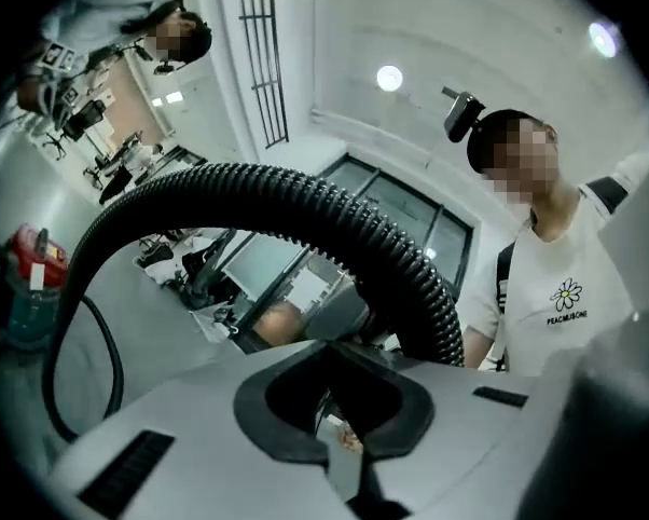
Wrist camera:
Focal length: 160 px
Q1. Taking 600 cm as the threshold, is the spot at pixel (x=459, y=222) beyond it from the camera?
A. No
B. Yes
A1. A. No

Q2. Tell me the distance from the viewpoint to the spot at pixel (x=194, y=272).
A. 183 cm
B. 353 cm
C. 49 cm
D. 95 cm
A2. A. 183 cm

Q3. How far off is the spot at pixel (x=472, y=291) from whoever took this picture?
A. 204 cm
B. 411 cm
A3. A. 204 cm

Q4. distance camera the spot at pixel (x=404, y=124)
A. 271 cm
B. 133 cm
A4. A. 271 cm

